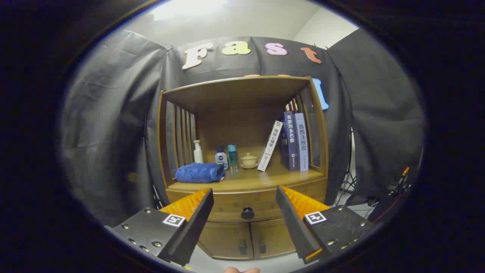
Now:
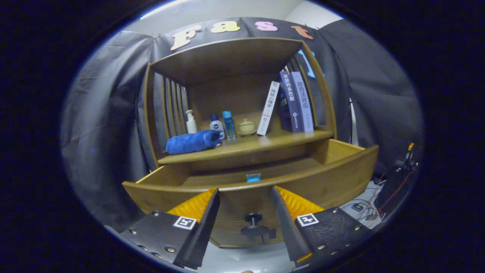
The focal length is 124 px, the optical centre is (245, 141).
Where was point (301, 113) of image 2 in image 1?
[298, 155]
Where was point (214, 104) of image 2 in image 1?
[220, 134]
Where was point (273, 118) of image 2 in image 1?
[273, 155]
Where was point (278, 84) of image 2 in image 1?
[281, 124]
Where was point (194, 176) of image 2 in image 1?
hidden
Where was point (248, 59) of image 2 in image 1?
[256, 95]
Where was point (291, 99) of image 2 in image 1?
[292, 141]
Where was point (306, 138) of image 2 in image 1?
[300, 179]
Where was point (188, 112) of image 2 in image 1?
[195, 142]
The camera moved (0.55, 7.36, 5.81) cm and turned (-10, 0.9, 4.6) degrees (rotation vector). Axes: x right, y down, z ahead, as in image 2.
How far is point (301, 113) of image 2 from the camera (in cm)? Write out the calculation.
In image 1: (298, 155)
Lens distortion: too large to triangulate
Depth by eye ≈ 39.7 cm
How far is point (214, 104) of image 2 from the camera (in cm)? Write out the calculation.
In image 1: (220, 134)
Lens distortion: too large to triangulate
Depth by eye ≈ 62.0 cm
